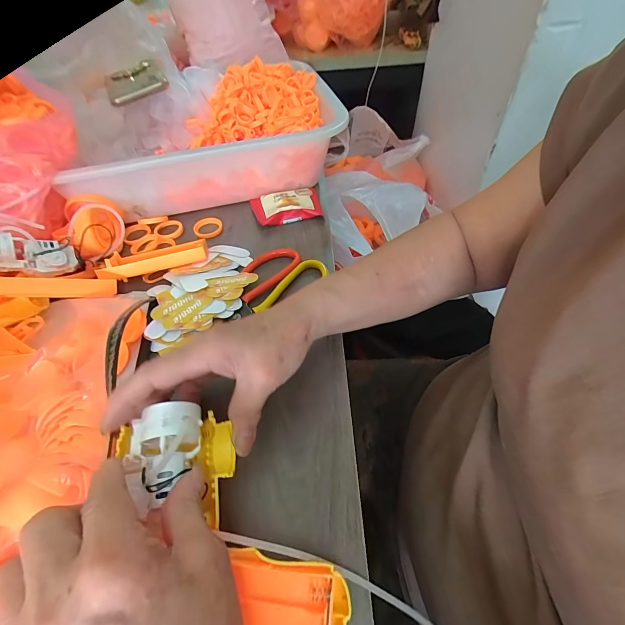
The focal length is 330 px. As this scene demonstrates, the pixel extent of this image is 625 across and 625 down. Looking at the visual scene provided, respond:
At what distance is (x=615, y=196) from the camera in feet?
0.522

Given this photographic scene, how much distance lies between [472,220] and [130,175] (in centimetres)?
34.8

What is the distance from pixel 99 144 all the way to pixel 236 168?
0.217 metres

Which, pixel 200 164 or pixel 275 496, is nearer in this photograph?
pixel 275 496

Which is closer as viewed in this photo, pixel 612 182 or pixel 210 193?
pixel 612 182

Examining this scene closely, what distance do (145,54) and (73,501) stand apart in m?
0.609

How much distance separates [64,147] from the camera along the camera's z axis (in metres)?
0.350

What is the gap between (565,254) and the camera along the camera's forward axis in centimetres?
17.4

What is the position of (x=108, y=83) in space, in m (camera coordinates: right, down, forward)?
(-0.302, -0.340, 0.493)

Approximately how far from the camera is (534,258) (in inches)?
7.37

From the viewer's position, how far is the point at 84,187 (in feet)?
1.206

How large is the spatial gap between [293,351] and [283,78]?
423mm

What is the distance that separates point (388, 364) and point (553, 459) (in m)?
0.295

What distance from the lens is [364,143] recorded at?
0.886m

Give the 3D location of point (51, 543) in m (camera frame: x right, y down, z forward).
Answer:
(-0.104, 0.093, 0.133)

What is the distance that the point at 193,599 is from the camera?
126mm

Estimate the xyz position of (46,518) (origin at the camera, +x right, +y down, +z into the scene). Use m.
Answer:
(-0.114, 0.088, 0.142)

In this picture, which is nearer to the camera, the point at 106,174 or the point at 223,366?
the point at 223,366

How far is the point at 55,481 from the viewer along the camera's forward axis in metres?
0.197

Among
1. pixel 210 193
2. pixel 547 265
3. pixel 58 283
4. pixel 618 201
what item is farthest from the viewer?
pixel 210 193

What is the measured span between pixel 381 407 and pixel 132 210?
390 mm

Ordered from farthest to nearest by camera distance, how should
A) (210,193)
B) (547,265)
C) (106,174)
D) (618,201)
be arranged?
(210,193) > (106,174) > (547,265) > (618,201)

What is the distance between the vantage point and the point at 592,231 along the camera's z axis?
0.543 ft
